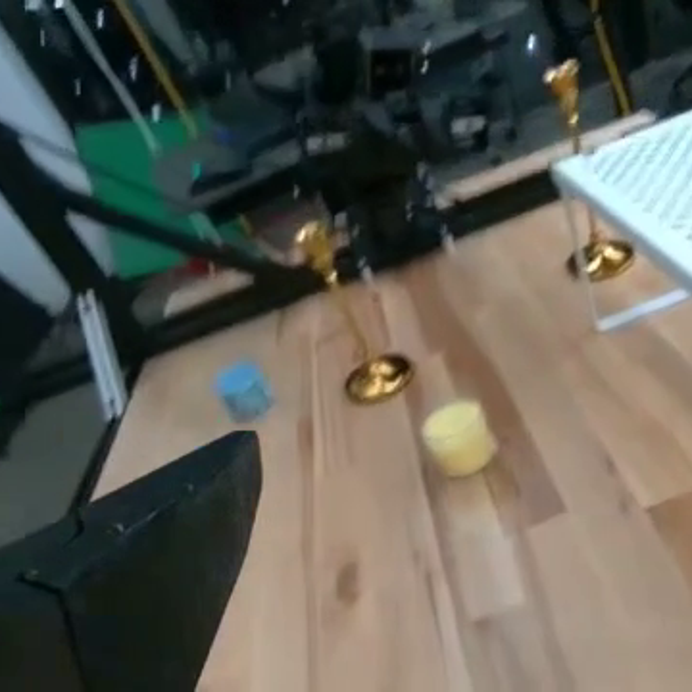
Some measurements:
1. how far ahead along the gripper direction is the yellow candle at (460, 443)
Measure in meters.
0.293 m
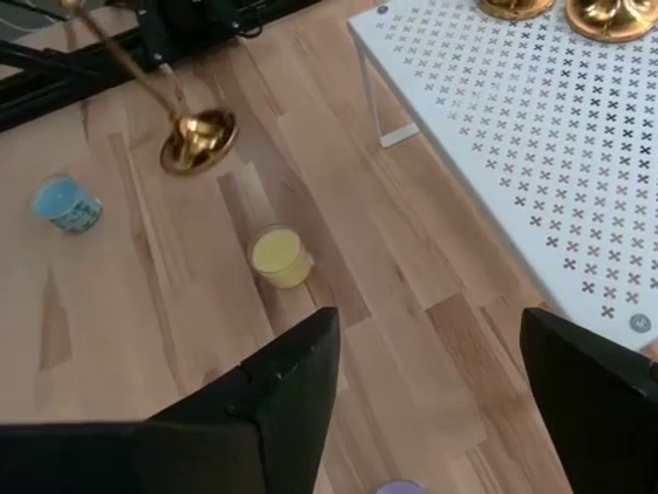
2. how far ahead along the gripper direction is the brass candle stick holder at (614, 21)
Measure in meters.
0.262 m
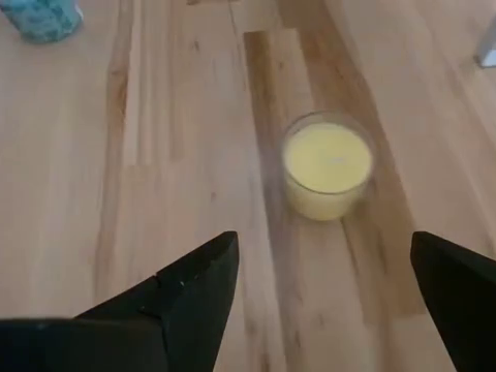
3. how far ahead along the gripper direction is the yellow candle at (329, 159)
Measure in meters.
0.073 m
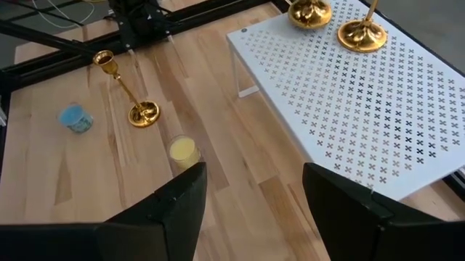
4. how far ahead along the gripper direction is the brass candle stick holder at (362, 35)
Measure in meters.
0.265 m
